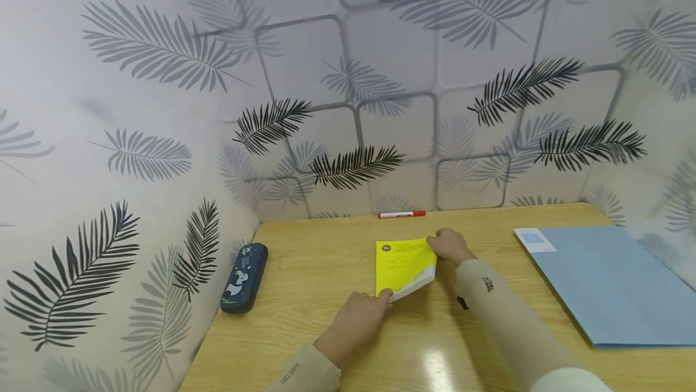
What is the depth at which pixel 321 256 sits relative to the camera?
2.523ft

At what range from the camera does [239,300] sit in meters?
0.655

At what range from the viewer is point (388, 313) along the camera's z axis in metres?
0.604

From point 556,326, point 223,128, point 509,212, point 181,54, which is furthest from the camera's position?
point 509,212

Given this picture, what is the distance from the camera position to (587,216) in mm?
747

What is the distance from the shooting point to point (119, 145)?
479 mm

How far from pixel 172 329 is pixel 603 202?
1.059 meters

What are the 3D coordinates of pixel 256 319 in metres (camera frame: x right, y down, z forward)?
(-0.207, 0.314, 0.646)

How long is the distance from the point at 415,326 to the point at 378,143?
1.588 ft

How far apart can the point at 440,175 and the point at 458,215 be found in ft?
0.483

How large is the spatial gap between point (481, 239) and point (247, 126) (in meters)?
0.687

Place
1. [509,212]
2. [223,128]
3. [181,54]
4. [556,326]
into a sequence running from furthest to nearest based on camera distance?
[509,212] → [223,128] → [181,54] → [556,326]

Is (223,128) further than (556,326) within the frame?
Yes

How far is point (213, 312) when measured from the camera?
0.662 m

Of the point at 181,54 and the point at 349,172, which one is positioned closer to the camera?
the point at 181,54

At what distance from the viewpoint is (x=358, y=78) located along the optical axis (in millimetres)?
644

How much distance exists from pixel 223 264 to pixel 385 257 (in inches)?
16.43

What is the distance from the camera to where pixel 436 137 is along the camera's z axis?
0.728 metres

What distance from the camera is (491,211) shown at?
81.3 centimetres

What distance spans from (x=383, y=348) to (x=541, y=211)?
600mm

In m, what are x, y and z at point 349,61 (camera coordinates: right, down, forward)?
(0.005, -0.331, 0.624)

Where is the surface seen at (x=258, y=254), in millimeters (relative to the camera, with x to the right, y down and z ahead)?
(-240, 175, 766)

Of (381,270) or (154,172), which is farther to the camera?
(381,270)
